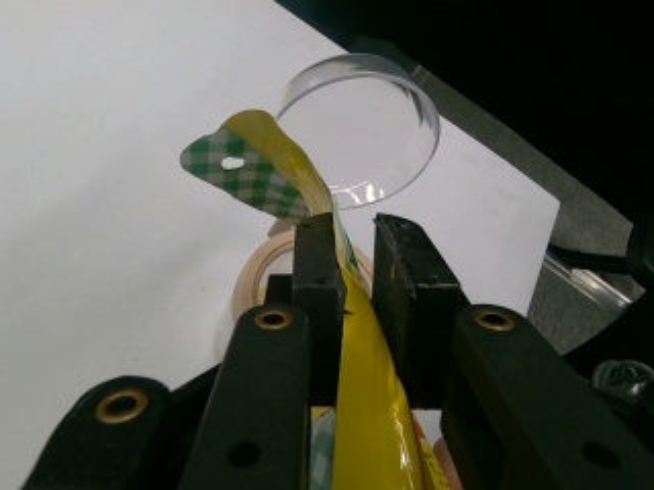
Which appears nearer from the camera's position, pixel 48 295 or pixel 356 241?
pixel 48 295

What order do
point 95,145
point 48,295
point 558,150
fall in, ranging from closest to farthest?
point 48,295 → point 95,145 → point 558,150

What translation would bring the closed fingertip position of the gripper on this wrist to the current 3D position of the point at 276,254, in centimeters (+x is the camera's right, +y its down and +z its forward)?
(-3.1, 0.3, 11.5)

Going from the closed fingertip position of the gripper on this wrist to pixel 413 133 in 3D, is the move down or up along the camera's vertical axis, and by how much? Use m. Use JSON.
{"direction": "up", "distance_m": 0.054}

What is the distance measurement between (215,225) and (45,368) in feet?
0.453

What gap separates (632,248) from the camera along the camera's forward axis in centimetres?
38.2

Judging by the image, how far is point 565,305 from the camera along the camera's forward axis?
1374mm

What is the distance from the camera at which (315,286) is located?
0.265 ft

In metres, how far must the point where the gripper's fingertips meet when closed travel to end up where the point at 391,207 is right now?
0.278

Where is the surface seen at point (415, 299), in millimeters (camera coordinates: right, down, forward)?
(16, 10, 80)

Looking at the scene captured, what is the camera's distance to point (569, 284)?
1410 mm

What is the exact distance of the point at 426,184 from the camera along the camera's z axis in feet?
1.343

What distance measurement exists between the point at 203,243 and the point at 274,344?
0.255m

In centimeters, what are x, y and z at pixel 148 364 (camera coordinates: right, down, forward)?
(-10.9, 7.3, 26.6)

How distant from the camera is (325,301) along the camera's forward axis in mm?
81

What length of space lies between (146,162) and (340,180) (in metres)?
0.173

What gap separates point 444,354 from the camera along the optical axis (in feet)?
0.275

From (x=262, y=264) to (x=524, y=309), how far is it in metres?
0.264

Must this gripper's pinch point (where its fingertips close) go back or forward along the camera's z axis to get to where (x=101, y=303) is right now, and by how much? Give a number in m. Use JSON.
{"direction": "forward", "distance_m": 0.159}

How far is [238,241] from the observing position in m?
0.321

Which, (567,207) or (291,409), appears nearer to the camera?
(291,409)

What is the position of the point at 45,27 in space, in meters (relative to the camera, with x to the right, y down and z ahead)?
(-0.224, -0.174, 0.343)

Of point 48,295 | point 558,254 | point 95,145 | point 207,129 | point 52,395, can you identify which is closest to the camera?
point 52,395

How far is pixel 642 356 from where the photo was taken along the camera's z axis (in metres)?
0.421

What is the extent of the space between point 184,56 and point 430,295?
1.223ft

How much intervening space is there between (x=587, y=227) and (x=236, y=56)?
4.847 feet
